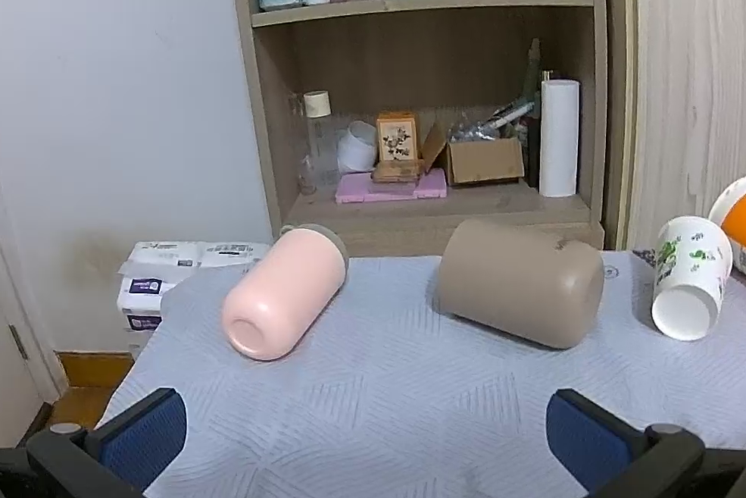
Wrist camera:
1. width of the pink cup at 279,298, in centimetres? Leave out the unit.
5.9
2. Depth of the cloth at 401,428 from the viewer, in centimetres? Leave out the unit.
33.1
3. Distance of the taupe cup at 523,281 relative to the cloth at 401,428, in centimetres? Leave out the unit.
12.5
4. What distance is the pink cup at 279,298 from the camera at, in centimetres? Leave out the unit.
38.6
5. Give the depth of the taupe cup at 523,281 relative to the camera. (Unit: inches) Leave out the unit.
14.3
